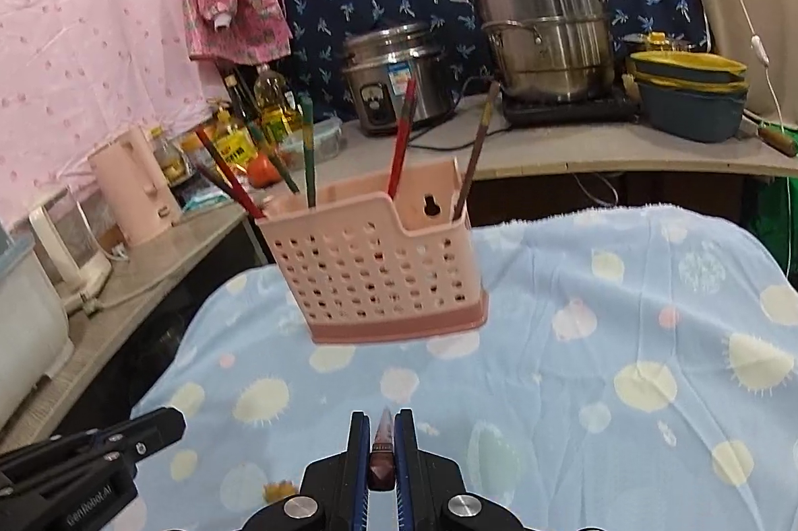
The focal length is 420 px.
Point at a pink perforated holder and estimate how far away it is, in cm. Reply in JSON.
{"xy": [371, 267], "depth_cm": 35.9}
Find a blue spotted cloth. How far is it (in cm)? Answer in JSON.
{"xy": [648, 385], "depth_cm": 26.2}
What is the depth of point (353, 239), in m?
0.34
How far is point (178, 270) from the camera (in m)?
0.58
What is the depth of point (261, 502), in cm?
29.4
